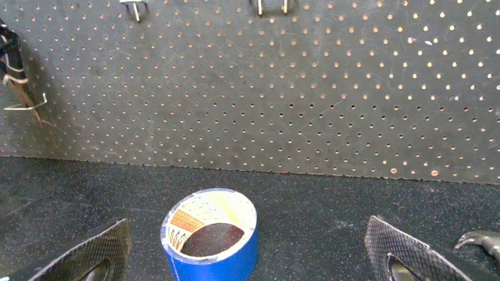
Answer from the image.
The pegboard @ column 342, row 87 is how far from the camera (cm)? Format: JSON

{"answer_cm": 31}

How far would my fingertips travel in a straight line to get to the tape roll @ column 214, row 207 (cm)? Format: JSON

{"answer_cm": 19}

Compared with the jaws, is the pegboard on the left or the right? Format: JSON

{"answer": "right"}

